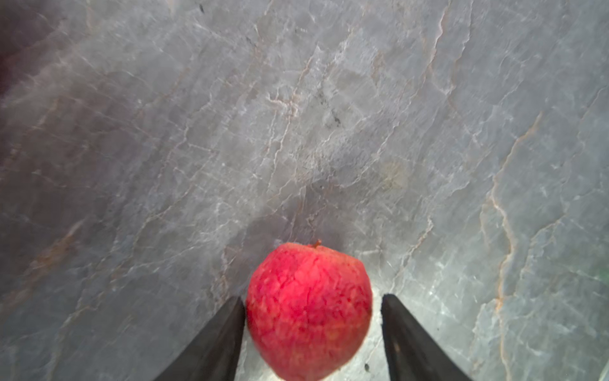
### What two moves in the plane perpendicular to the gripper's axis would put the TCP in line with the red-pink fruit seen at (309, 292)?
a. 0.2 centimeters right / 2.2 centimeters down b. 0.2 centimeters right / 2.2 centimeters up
b

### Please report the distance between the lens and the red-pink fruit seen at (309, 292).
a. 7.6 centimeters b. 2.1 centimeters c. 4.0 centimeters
a

